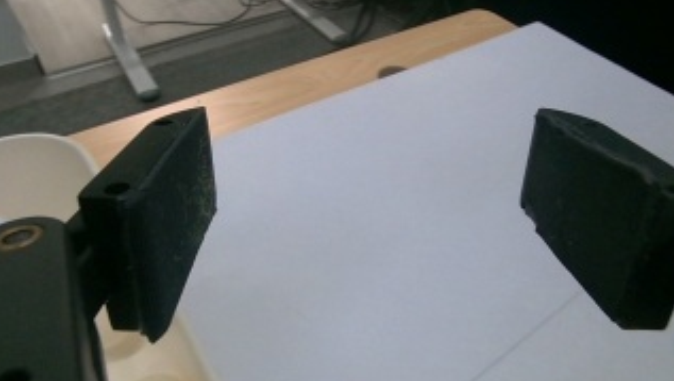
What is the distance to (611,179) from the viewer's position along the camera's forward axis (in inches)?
3.30

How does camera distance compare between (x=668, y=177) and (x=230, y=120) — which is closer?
(x=668, y=177)

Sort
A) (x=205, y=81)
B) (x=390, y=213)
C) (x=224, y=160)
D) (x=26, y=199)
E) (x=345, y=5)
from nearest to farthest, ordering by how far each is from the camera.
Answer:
1. (x=26, y=199)
2. (x=390, y=213)
3. (x=224, y=160)
4. (x=205, y=81)
5. (x=345, y=5)

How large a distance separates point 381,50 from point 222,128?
0.257m

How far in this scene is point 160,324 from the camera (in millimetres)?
84

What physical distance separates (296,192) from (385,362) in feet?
0.529

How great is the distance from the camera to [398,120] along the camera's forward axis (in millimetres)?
480

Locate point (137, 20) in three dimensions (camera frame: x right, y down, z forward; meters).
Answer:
(-0.848, -0.723, 1.936)

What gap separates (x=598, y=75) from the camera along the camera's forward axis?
57.4 centimetres

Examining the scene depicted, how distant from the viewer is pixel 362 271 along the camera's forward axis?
0.349 metres

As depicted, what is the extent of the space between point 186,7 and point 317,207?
1977 millimetres

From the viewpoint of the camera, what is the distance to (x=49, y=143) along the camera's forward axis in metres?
0.215

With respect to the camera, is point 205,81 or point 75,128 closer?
point 75,128

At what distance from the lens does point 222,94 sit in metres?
0.527

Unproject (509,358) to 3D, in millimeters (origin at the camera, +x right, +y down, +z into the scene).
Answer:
(115, 112, 310)

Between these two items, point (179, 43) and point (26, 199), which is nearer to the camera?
point (26, 199)

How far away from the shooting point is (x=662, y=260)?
0.253 feet

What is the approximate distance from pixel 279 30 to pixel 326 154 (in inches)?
66.19

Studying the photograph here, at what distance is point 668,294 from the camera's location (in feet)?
0.263

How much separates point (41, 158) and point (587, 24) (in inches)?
57.67

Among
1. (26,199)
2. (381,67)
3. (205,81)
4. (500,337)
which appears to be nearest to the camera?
(26,199)

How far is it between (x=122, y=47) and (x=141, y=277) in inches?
73.07

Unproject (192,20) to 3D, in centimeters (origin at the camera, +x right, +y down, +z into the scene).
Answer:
(-62.6, -73.7, 197.6)
